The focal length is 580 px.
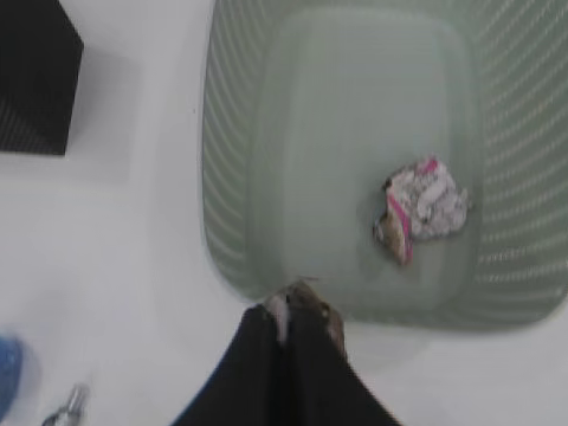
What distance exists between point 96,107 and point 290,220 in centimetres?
13.1

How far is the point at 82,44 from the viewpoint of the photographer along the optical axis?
341 millimetres

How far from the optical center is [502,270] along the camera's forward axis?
0.908 feet

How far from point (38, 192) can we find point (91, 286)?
0.204ft

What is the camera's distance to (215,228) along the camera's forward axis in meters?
0.244

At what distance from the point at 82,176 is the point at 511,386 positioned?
25.4 cm

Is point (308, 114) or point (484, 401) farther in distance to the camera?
point (308, 114)

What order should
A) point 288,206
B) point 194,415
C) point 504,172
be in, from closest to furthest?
point 194,415
point 504,172
point 288,206

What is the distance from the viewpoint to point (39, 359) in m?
0.300

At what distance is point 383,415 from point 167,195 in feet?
0.844

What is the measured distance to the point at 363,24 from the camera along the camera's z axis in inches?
13.65

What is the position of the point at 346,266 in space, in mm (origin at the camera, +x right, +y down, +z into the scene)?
(33, 29, 311)

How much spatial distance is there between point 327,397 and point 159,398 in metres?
0.232

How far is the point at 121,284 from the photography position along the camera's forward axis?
31.0cm

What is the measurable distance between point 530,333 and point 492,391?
3.6 cm

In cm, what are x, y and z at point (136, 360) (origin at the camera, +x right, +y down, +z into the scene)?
(-7.6, 7.5, 30.0)

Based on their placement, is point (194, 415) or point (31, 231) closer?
point (194, 415)

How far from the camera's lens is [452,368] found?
30.0 cm

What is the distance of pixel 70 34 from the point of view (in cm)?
32.1

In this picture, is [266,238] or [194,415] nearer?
[194,415]

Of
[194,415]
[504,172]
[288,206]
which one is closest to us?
[194,415]

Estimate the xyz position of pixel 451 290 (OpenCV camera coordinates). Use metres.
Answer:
(0.088, 0.041, 0.307)

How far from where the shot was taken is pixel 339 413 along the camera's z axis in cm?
8.0
